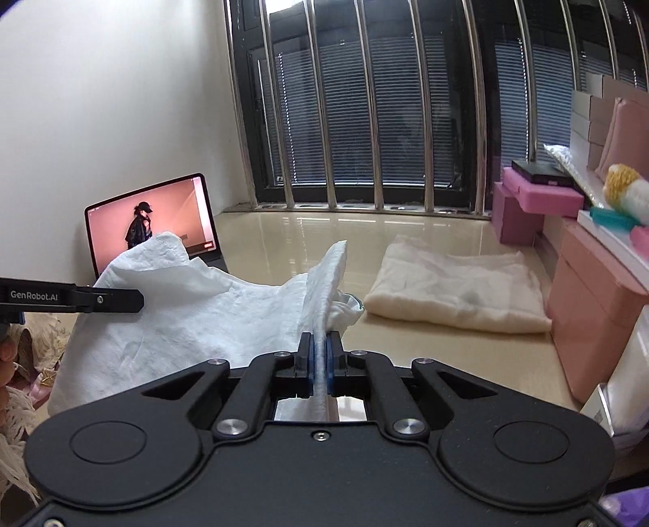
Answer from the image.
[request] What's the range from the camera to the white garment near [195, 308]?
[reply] About 0.196 m from the camera.
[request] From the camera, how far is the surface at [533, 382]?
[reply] It's 0.234 m away.
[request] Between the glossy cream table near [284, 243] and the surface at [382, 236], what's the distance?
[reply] ~0.205 m
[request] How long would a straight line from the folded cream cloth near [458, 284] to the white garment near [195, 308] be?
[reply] Roughly 0.337 m.
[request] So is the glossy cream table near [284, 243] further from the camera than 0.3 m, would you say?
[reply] yes
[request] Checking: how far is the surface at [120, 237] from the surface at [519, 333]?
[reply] roughly 0.706 m
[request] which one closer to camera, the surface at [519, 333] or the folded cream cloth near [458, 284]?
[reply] The nearer one is the surface at [519, 333].
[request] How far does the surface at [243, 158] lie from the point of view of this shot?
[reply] The surface at [243, 158] sits about 0.866 m away.
